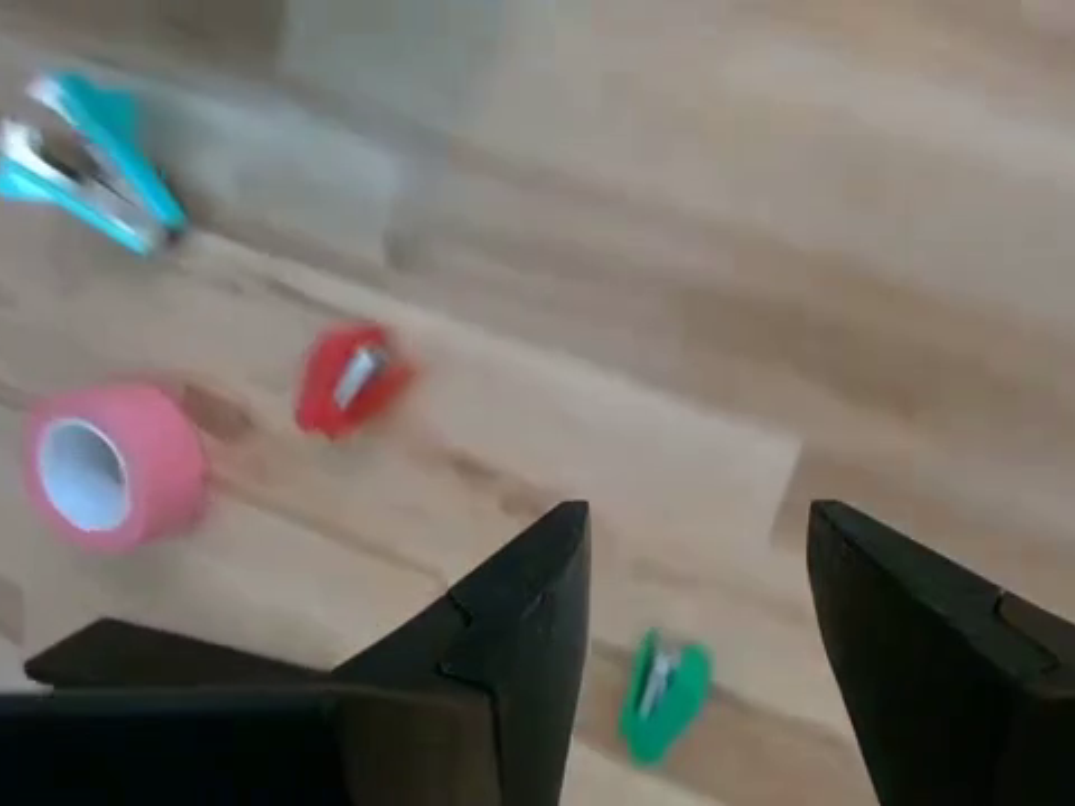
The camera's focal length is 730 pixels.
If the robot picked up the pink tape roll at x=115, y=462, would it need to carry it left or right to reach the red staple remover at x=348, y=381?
Right.
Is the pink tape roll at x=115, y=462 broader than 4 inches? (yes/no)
No.
